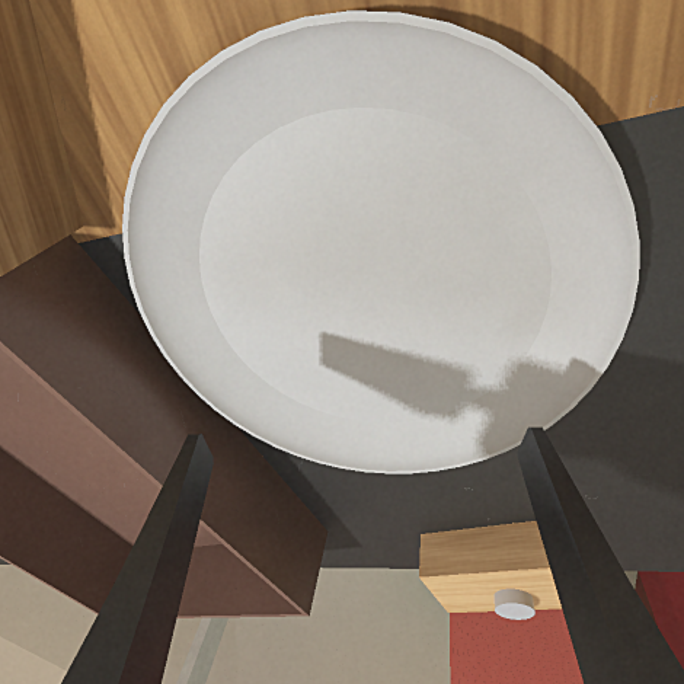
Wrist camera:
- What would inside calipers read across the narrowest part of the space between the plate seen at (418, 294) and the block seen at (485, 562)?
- 8 cm
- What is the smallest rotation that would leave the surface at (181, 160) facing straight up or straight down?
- 32 deg
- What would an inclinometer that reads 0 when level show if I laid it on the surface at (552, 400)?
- 40 deg
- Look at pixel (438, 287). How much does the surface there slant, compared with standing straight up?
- 90 deg
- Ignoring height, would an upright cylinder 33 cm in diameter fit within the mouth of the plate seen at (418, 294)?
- No
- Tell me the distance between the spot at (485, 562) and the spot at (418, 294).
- 16 cm
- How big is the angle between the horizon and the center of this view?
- 52 deg
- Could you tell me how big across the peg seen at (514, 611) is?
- 2 cm
